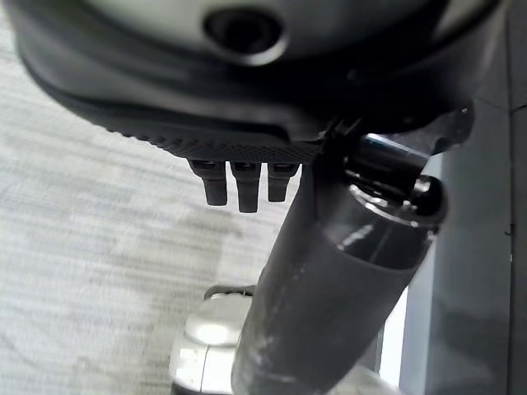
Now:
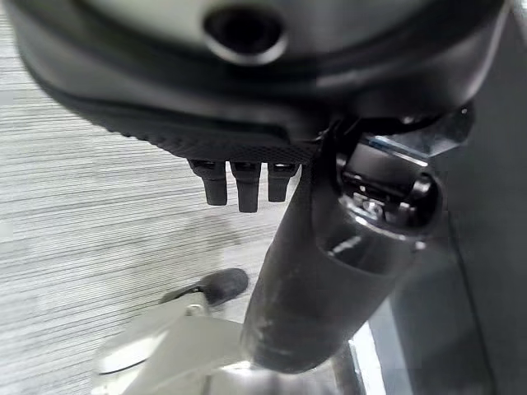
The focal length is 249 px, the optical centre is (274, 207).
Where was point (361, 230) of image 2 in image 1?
moved
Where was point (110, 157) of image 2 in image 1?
hidden
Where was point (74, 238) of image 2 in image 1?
[153, 199]
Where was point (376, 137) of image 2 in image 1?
moved
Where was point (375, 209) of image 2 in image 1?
moved
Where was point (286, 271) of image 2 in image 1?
on the gripper
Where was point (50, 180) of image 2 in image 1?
hidden
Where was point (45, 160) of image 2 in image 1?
hidden
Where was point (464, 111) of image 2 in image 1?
on the gripper
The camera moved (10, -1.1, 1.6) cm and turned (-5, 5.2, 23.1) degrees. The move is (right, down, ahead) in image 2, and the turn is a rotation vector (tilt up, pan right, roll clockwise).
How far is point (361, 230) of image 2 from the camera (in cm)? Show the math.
In image 1: it moved, so can't triangulate
Depth by eye ~ 6.9 cm
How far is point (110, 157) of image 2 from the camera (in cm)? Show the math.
In image 1: hidden, so can't triangulate
Depth by eye ~ 54.9 cm
